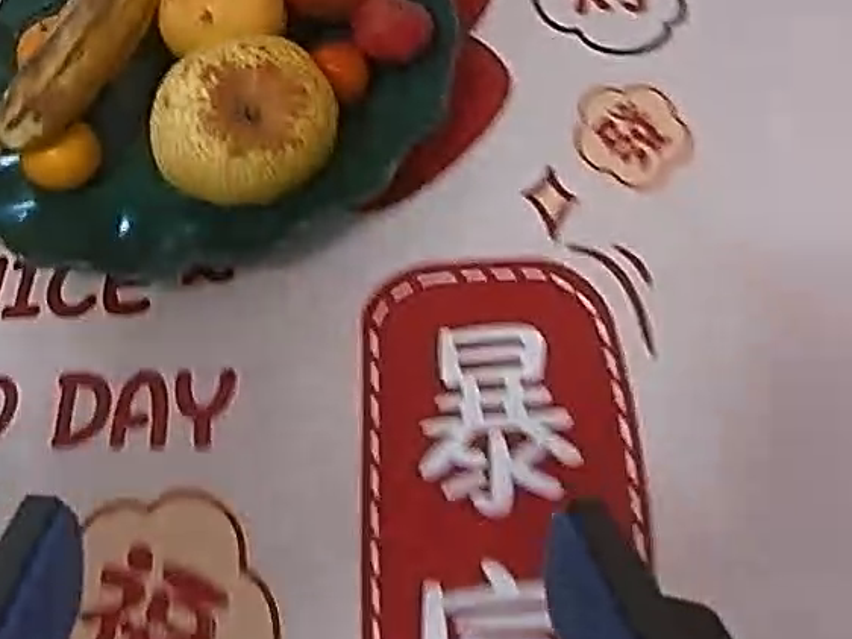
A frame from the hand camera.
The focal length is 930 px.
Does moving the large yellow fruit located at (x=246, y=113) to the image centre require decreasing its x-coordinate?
no
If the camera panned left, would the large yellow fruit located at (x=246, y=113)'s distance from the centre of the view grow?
no
